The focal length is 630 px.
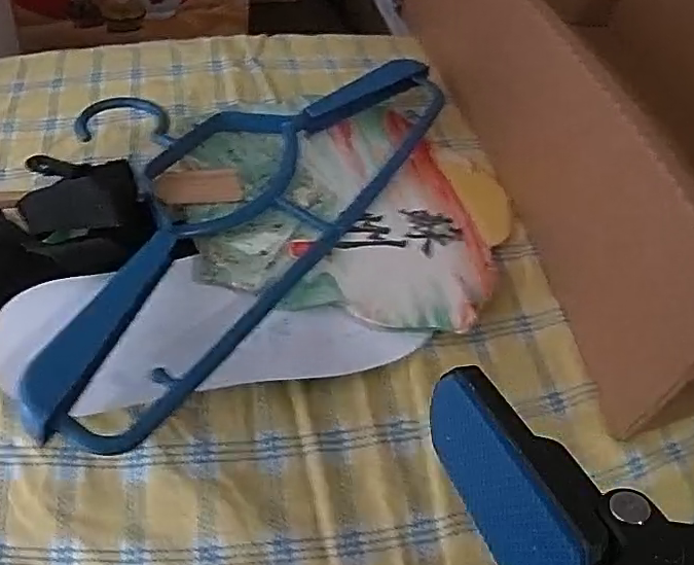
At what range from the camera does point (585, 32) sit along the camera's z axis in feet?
1.80

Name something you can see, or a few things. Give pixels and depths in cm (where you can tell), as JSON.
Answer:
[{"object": "white flat sheet", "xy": [271, 348], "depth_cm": 27.9}, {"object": "painted paper fan", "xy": [386, 234], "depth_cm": 33.4}, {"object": "blue hanger", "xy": [210, 245]}, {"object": "empty cardboard box", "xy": [653, 152], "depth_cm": 25.8}, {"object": "yellow checked tablecloth", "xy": [271, 482], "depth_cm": 25.9}]

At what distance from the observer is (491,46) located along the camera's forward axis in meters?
0.38

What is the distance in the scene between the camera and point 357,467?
0.881 ft

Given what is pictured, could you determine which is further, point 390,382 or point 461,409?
point 390,382

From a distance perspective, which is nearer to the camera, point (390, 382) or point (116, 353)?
point (116, 353)

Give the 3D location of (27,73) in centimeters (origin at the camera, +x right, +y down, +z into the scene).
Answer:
(-23.0, -15.2, 40.5)

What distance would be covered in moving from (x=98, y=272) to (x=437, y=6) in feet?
1.06

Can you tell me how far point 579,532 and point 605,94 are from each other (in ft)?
0.85

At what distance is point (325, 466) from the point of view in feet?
0.88

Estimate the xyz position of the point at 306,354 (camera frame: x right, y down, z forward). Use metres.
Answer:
(-0.017, 0.032, 0.283)

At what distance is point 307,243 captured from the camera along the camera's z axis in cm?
31.4

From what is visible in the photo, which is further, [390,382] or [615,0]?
[615,0]

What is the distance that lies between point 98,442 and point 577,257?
0.25 meters

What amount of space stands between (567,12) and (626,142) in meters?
0.33

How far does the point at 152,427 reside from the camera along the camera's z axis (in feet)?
0.69

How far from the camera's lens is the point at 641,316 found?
278 mm

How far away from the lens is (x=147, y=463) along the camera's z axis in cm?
25.5
